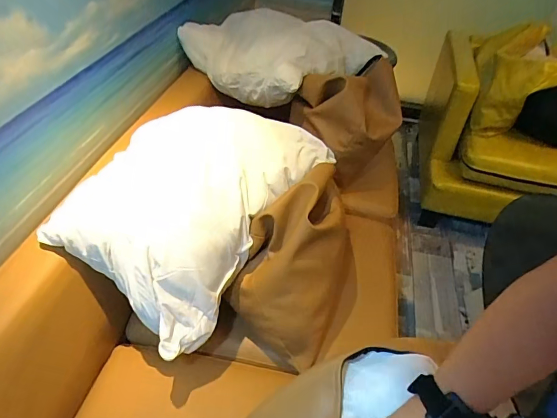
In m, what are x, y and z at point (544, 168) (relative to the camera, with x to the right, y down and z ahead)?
(1.083, -0.165, 1.620)

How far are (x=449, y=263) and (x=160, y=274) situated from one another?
4.782 ft

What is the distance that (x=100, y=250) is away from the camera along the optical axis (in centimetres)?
81.2

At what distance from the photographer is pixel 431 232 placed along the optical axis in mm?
1941

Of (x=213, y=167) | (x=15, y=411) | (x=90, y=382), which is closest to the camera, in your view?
(x=15, y=411)

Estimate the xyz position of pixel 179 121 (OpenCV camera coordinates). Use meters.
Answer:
(-0.238, -0.210, 0.957)

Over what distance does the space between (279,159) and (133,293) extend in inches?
18.45

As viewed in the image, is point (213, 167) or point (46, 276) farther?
point (213, 167)

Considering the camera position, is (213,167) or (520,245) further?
(520,245)

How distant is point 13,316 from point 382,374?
28.36 inches

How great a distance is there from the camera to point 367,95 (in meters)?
1.32

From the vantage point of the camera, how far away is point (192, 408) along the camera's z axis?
2.705 ft

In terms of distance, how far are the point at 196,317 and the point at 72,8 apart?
716 millimetres

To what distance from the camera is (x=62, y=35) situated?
0.93 meters

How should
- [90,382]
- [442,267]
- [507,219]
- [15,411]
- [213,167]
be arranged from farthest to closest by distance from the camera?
[442,267] → [507,219] → [213,167] → [90,382] → [15,411]

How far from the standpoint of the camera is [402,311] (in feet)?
5.31

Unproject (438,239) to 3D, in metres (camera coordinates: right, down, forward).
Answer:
(0.764, 0.145, 1.906)

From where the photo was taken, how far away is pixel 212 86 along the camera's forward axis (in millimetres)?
1466

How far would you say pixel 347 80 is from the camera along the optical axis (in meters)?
1.19

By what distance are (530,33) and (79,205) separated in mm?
1997

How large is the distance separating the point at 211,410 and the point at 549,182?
5.190 feet

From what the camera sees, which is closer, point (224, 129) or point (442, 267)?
point (224, 129)

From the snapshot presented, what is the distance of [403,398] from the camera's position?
0.41 meters
